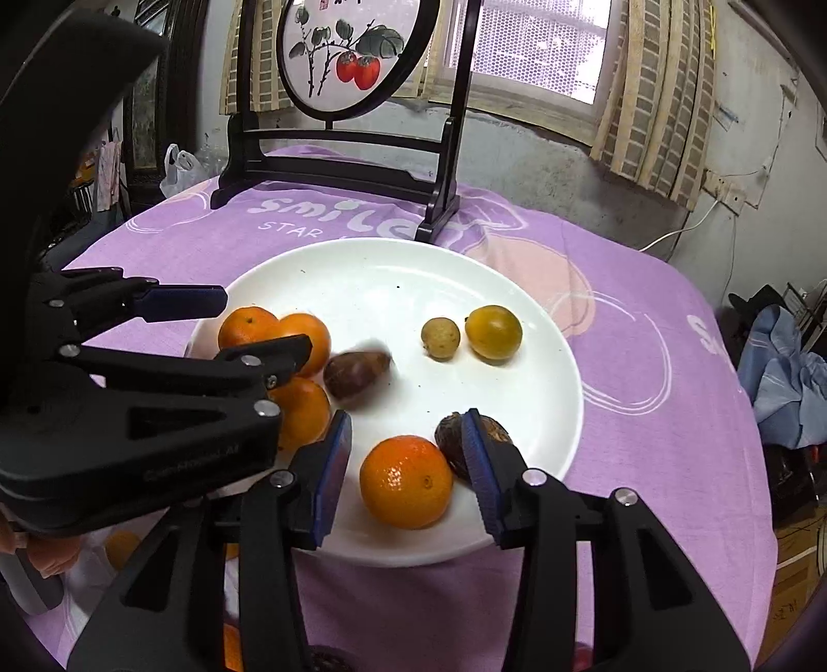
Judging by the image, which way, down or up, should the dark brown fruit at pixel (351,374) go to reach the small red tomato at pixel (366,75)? up
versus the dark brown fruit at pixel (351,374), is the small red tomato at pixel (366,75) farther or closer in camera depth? farther
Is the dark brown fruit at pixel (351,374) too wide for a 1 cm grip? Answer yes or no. yes
